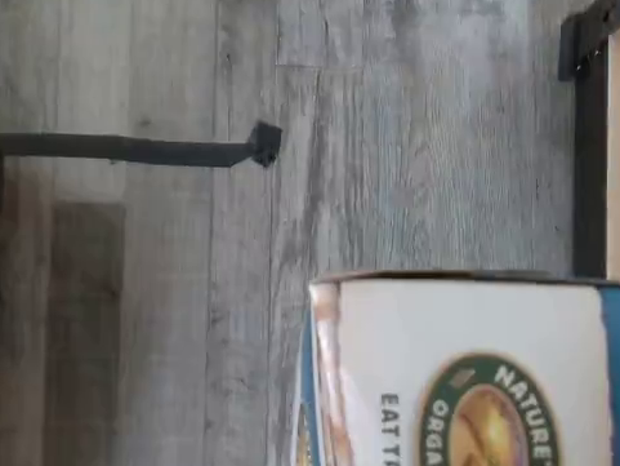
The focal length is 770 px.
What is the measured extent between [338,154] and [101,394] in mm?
255

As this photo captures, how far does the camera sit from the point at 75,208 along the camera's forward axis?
601 mm

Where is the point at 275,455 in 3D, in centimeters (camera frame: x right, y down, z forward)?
(-2.6, 16.5, 58.4)

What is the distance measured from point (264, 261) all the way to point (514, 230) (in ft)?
0.64

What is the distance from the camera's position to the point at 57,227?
600mm

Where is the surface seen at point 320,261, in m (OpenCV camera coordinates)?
(0.008, 0.022, 0.596)

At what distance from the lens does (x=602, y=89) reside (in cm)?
53.9

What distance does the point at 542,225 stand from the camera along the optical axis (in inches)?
23.66

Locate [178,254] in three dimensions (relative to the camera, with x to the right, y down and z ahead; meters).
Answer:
(-0.101, 0.017, 0.597)

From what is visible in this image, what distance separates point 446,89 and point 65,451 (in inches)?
15.72

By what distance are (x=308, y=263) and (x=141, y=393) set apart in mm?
158

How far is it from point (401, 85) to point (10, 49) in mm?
307

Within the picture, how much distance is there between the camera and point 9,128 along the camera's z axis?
0.61 metres

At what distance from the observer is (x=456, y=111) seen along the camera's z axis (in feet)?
1.99

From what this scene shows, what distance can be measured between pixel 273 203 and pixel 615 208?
0.25 metres

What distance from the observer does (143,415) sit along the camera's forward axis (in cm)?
58.7

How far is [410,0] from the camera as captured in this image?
2.017ft

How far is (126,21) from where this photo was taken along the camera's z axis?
0.61 m
